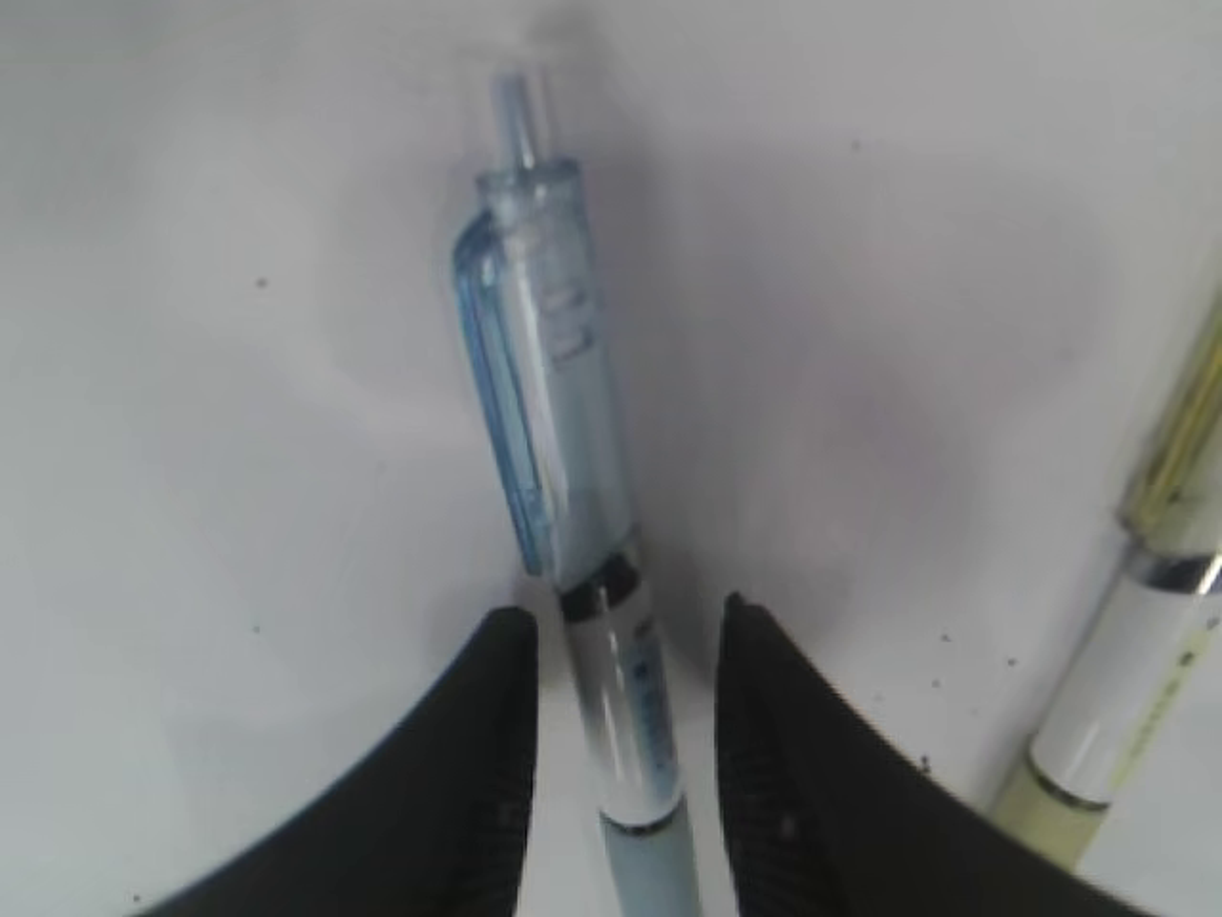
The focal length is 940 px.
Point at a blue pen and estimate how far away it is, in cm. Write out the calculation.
Location: (575, 575)
Edge pixels: (510, 511), (628, 490)
Size in the image = sqrt((628 - 510)^2 + (511 - 490)^2) = 120 px
Real size: about 1.4 cm
Depth = focal length * real size / size in the image = 940 * 1.4 / 120 = 11.0 cm
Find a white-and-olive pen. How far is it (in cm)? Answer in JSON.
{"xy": [1146, 633], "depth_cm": 11.6}
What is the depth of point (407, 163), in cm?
10.0
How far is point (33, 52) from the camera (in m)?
0.10
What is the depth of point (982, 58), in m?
0.10
